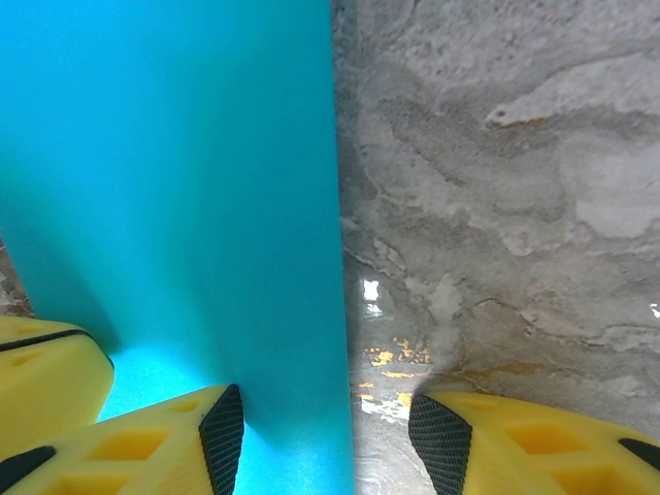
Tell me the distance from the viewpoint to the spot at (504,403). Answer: About 3 in.
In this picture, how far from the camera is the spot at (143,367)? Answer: Roughly 4 in.
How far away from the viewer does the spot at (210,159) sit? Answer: It's about 3 in away.
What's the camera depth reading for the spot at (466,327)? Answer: It's about 3 in away.
